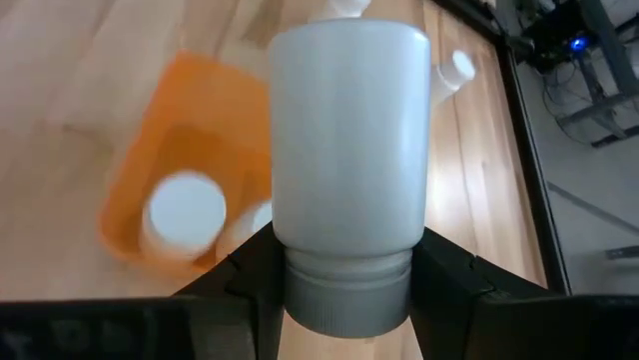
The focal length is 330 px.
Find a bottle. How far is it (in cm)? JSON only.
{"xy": [451, 74], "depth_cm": 36.0}
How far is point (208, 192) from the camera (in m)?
0.165
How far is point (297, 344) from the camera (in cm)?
23.1
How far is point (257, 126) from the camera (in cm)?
27.9
